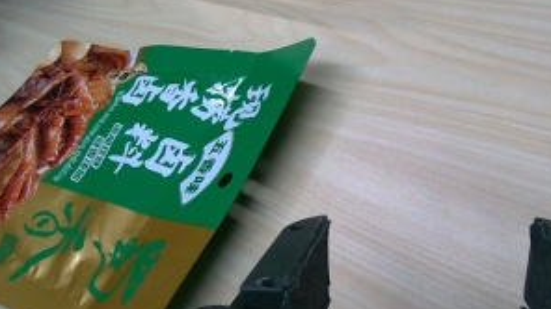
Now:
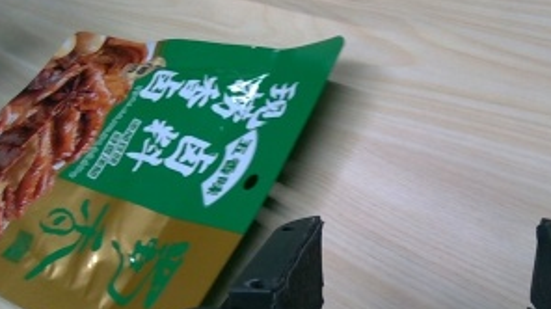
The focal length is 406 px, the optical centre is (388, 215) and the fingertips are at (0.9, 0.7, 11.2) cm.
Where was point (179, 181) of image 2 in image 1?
[159, 182]
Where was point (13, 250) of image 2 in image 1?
out of view
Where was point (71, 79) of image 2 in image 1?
[56, 86]
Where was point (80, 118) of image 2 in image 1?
[65, 123]
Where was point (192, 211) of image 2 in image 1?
[170, 210]
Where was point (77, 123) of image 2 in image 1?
[61, 129]
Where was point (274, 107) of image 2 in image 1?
[249, 108]
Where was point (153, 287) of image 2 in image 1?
[131, 283]
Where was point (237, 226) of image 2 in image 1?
[211, 222]
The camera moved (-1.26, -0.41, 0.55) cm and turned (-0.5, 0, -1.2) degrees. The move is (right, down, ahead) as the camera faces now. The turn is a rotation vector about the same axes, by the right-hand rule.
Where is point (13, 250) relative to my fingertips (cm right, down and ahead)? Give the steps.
Same point in image 1: out of view, so can't triangulate
Depth ≈ 19.2 cm
Right of the camera ≈ -17.9 cm
Down from the camera ≈ 1.7 cm
From the fingertips = (right, down, depth) - fingertips = (-17.9, 1.7, 19.2) - (0.9, 0.7, 11.2) = (-18.8, 1.0, 8.0) cm
Between the fingers? no
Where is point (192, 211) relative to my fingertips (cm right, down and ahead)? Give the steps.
Same point in image 1: (170, 210)
Lens distortion: small
With the camera's turn undone = (170, 210) rotated by (0.5, 0, 1.2) degrees = (170, 202)
Parallax in x = 170 - 192 = -22 px
Pixels from centre = 170 - 388 = -218 px
Depth = (focal length × move right - pixels from centre × move ahead) / parallax = (406 × (-1.26) - (-218) × 0.55) / (-22) = (-511.56 - (-119.9)) / (-22) = -391.66 / (-22) = 17.8 cm
Right of the camera = (x - centre x) × depth / focal length = (192 - 388) × 17.8 / 406 = -8.6 cm
Down from the camera = (y - centre y) × depth / focal length = (211 - 215) × 17.8 / 406 = -0.2 cm
From the fingertips = (right, down, depth) - fingertips = (-8.6, -0.2, 17.8) - (0.9, 0.7, 11.2) = (-9.5, -0.9, 6.6) cm
Between the fingers? no
